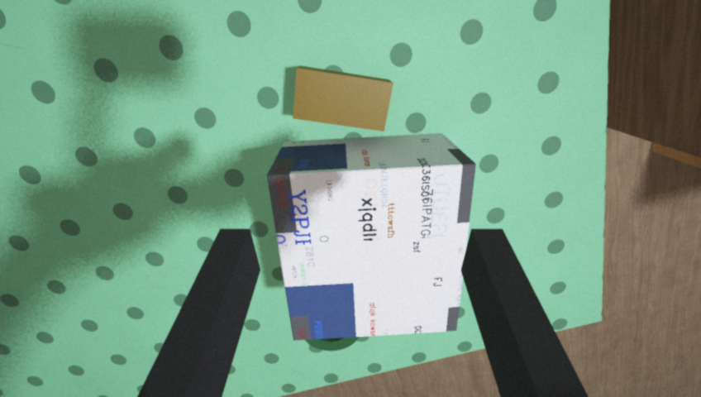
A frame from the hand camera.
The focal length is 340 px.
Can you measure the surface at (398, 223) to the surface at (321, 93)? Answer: 9.5 cm
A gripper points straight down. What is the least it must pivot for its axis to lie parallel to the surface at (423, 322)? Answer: 90 degrees
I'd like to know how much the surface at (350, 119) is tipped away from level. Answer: 0 degrees
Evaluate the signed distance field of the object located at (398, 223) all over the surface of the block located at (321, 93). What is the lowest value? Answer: 0.9 cm
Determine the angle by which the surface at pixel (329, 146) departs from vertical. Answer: 0 degrees
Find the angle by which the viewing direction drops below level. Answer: 65 degrees
